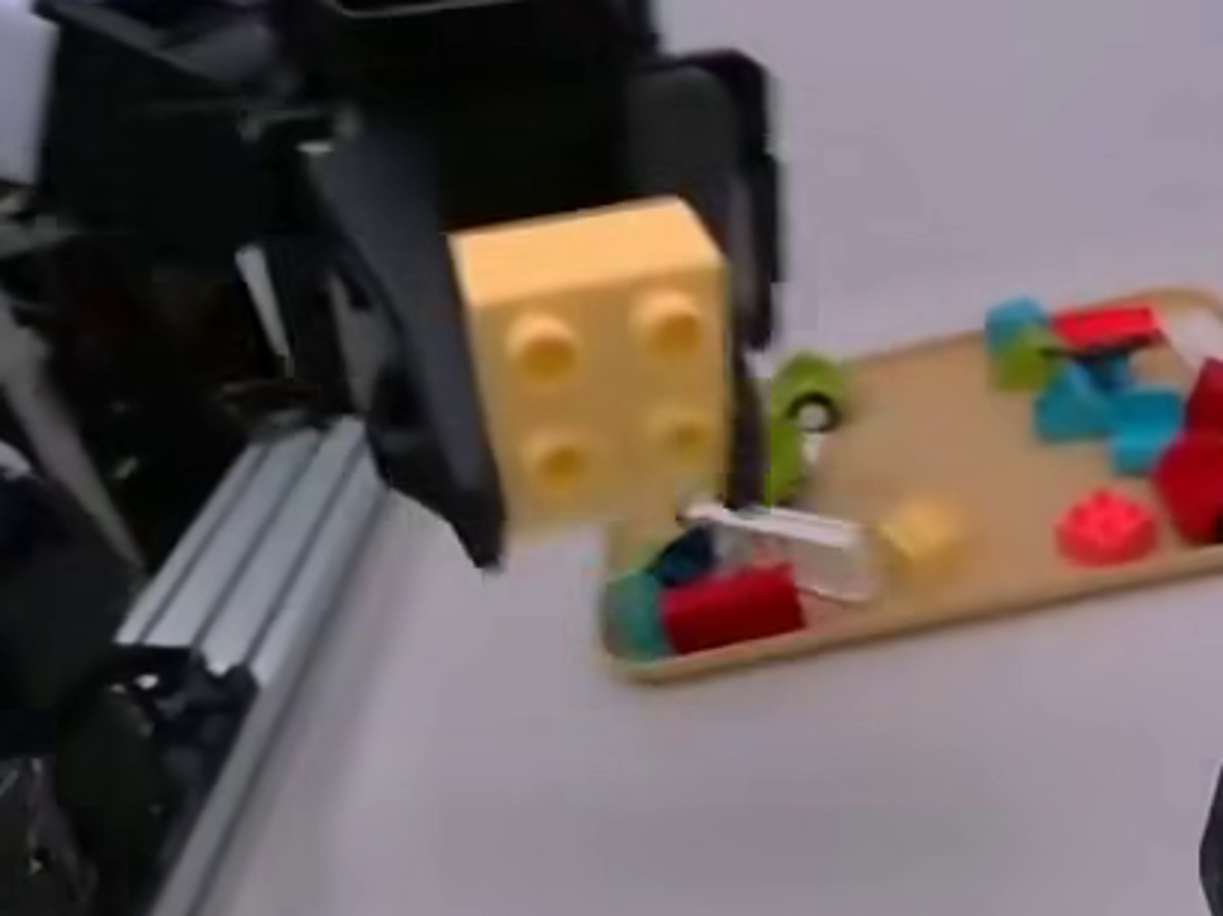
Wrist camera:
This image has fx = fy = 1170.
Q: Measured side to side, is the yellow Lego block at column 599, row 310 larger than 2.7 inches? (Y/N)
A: N.
